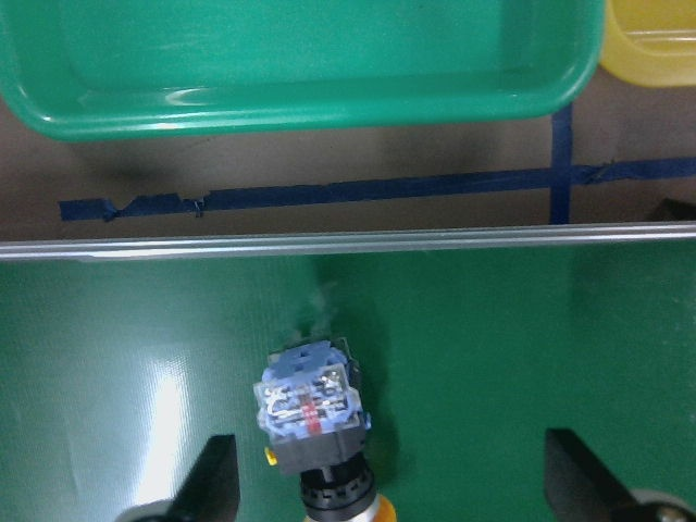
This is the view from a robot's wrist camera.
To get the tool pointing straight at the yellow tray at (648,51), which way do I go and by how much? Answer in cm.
It needs 11.1 centimetres right and 13.8 centimetres up.

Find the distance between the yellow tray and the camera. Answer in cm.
It's roughly 20.7 centimetres from the lens.

